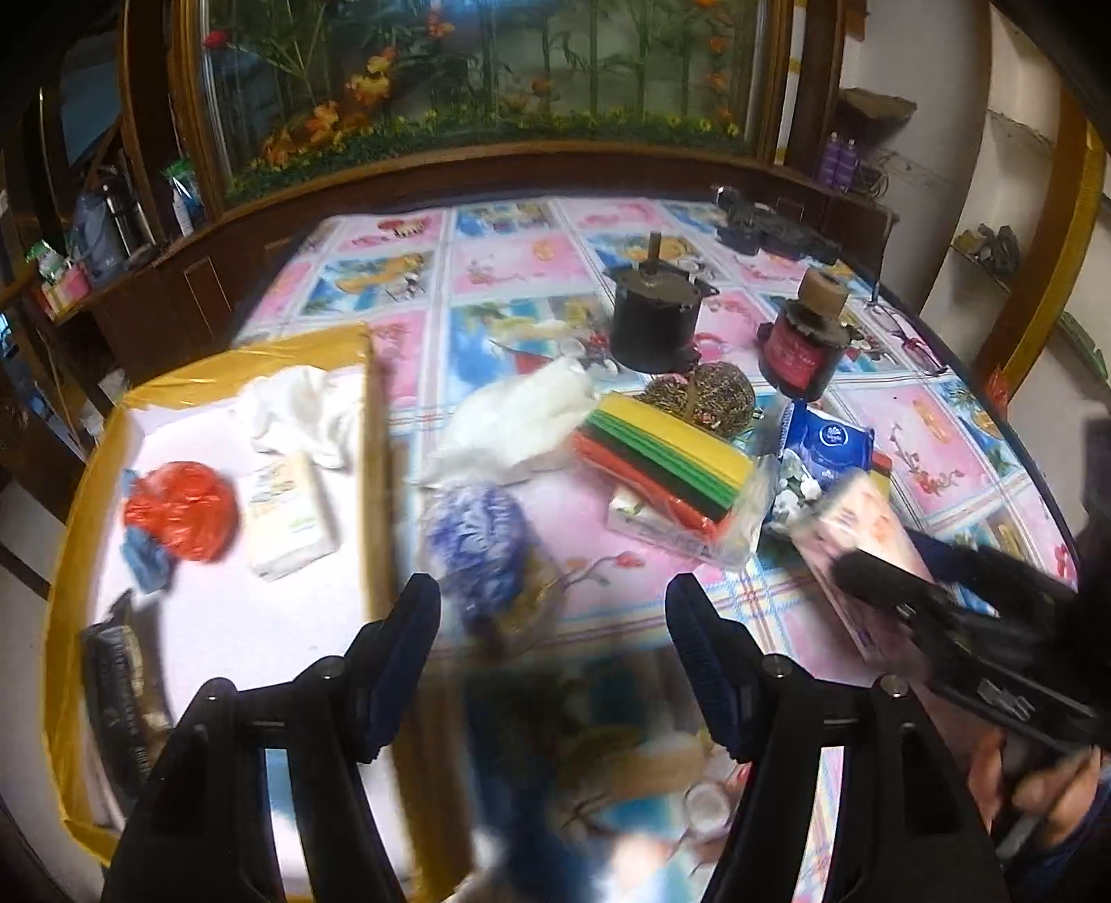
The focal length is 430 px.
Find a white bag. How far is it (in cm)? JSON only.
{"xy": [520, 417], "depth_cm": 19.4}
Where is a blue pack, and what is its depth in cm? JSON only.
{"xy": [827, 441], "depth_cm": 19.6}
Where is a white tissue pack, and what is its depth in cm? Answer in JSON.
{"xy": [289, 518], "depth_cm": 18.3}
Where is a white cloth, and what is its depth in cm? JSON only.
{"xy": [298, 410], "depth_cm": 22.3}
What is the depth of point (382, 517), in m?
0.20
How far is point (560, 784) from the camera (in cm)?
13.7
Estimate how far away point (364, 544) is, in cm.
15.7
